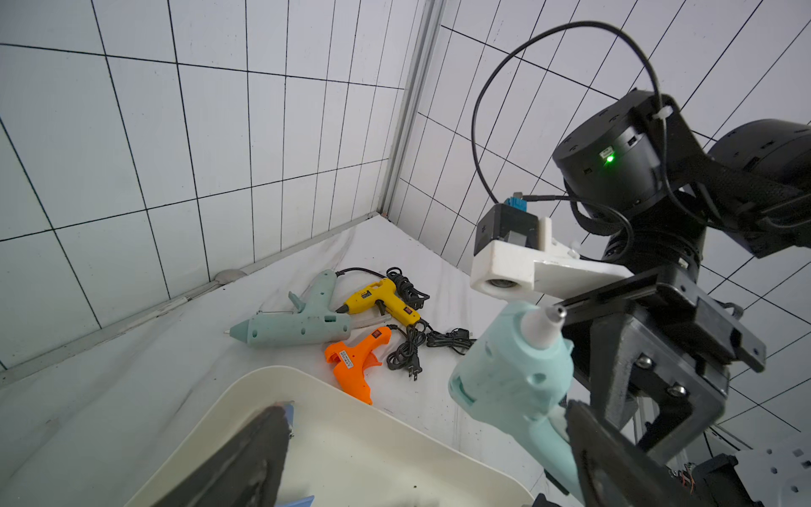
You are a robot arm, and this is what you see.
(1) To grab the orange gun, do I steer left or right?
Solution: left
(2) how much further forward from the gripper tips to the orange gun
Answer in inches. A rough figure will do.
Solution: 10
